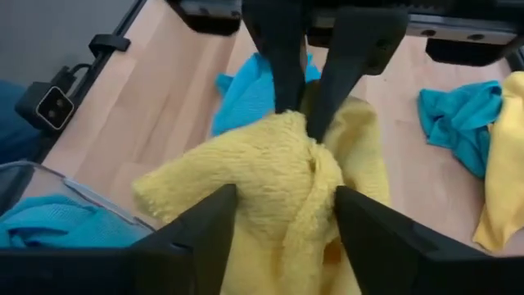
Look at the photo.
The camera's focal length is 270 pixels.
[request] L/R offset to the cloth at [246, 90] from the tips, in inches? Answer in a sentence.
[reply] The lateral move that lines the hand up with the cloth at [246, 90] is 1.4 in left.
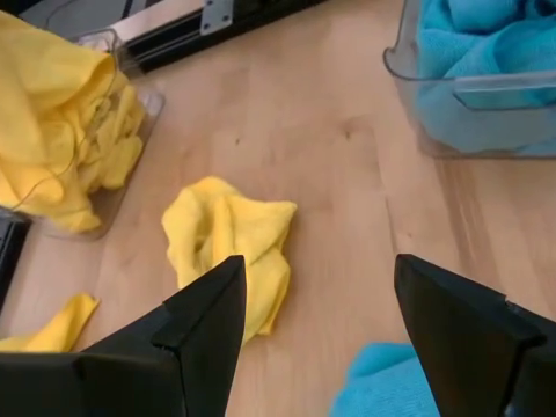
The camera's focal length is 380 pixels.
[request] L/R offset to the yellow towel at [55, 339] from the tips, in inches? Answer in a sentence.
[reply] The lateral move that lines the hand up with the yellow towel at [55, 339] is 9.7 in left.
